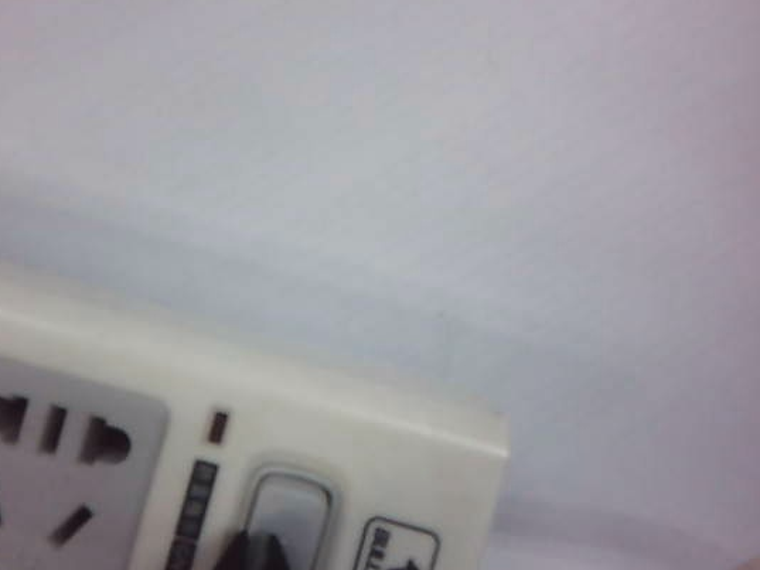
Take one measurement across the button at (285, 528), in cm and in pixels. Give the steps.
True size ≈ 1.3 cm
Opposite edges: (248, 515), (323, 542)
Size in pixels = √((323 - 248)² + (542 - 515)²) = 80 px
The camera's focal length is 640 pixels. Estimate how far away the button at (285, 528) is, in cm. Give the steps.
Distance = focal length · true size / size in pixels = 640 · 1.3 / 80 = 10.4 cm
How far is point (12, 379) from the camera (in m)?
0.10
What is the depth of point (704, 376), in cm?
14.2
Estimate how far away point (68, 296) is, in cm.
10.5
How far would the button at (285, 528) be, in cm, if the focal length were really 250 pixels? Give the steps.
Distance = focal length · true size / size in pixels = 250 · 1.3 / 80 = 4.1 cm
